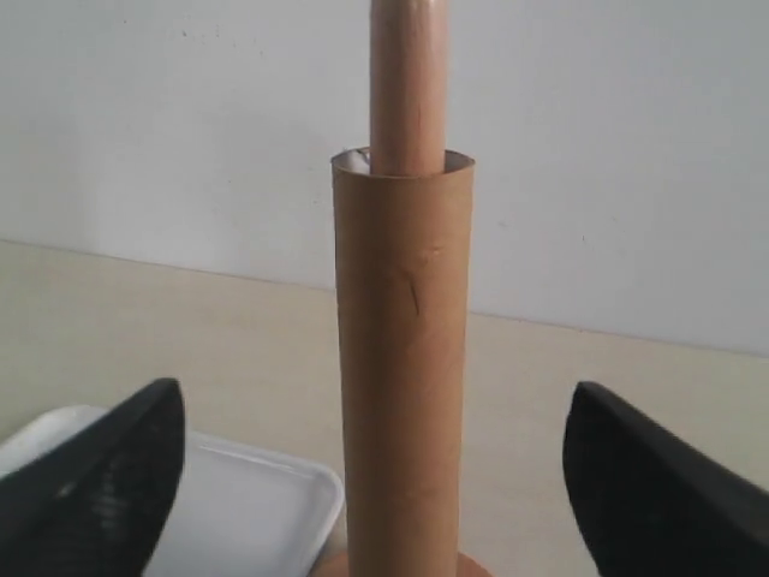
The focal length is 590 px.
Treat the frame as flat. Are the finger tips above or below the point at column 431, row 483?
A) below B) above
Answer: B
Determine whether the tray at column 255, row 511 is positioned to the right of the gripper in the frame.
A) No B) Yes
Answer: A
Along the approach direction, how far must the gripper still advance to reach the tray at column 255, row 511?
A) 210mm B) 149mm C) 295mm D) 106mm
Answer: A
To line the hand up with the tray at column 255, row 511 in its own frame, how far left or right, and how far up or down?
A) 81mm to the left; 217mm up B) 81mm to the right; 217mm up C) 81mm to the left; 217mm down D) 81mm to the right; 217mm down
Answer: C
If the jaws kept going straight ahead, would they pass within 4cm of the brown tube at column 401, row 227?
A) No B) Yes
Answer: B
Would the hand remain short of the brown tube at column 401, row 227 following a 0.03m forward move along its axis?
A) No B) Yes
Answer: B
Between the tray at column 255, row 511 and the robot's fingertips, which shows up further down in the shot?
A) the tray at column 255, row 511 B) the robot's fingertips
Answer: A
